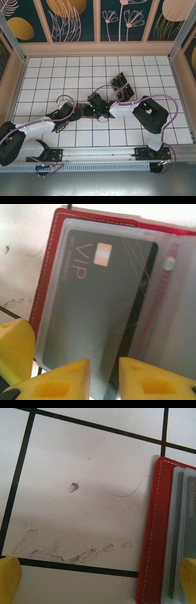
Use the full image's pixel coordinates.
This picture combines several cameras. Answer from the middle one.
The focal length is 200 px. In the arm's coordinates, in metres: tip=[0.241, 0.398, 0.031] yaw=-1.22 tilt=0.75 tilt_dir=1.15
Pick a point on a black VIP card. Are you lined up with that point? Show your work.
Black VIP card: at (95, 310)
Going straight down, the gripper lands at: (112, 364)
Error right in the picture ≈ -0.009 m
Error up in the picture ≈ 0.028 m
Picture right, in the arm's axes = (cos(yaw), sin(yaw)) = (cos(-1.22), sin(-1.22)) = (0.344, -0.939)
Picture up, in the arm's axes = (-sin(yaw), cos(yaw)) = (0.939, 0.344)
Move = error right × picture right + error up × picture up = -0.009 × (0.344, -0.939) + 0.028 × (0.939, 0.344) = (0.023, 0.018) m
Target = tip + move = (0.241, 0.398) + (0.023, 0.018) = (0.264, 0.416) m
Distance to move = √(0.023² + 0.018²) = 0.029 m
Lined up (within 0.02 m)? 0.029 ≥ 0.02, so no
